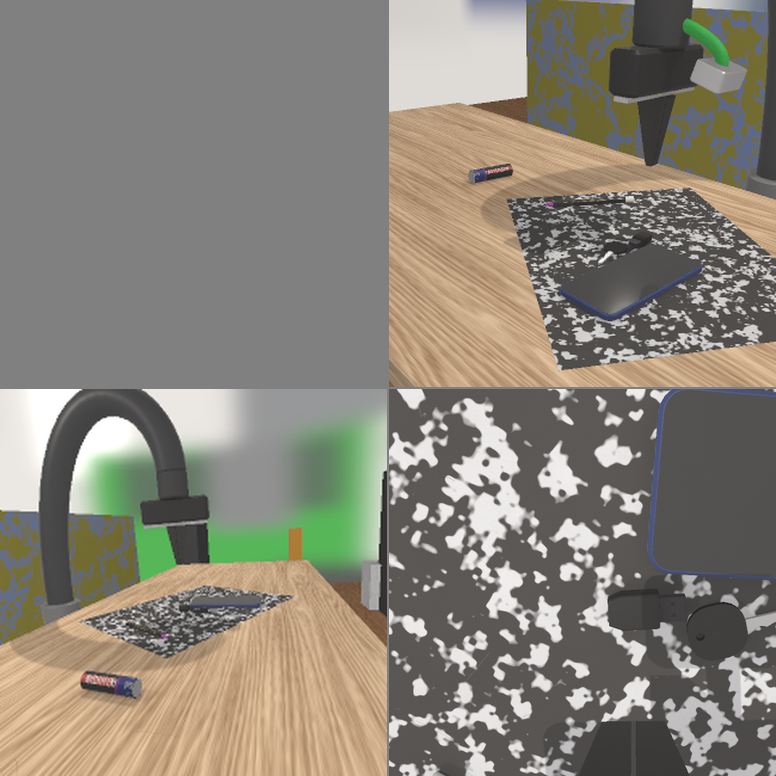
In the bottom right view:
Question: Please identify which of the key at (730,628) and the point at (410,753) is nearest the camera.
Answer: The key at (730,628).

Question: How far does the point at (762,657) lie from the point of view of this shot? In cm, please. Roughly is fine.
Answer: About 22 centimetres from the camera.

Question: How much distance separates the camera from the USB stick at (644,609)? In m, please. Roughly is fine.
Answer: Around 0.20 metres.

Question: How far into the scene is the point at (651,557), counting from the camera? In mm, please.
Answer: Estimated at 198 millimetres.

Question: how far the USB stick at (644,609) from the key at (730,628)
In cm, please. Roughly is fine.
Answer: That's roughly 4 centimetres.

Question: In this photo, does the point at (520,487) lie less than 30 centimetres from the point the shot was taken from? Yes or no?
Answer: yes

